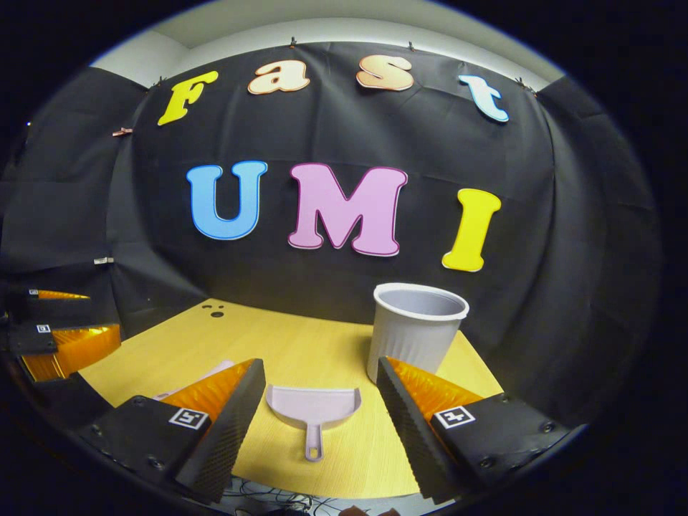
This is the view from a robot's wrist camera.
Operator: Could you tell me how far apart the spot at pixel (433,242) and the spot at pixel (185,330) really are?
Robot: Just about 83.8 centimeters.
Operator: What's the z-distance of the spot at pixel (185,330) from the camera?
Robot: That's 56.1 centimeters.
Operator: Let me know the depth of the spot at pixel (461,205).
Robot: That's 60.8 centimeters.
